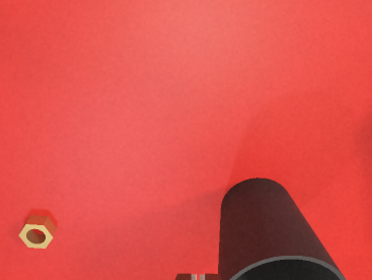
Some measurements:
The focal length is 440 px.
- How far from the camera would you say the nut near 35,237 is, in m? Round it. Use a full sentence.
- The camera sees the nut near 35,237 at a depth of 0.39m.
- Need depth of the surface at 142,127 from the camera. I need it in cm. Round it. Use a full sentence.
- The distance from the camera to the surface at 142,127 is 35cm.
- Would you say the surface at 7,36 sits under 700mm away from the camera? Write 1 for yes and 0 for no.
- 1
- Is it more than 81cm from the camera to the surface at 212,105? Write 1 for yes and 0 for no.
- 0
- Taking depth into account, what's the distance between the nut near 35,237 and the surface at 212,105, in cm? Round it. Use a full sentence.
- The nut near 35,237 and the surface at 212,105 sit about 20cm from each other.
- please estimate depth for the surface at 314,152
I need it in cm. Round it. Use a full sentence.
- The range from the camera to the surface at 314,152 is 37cm.
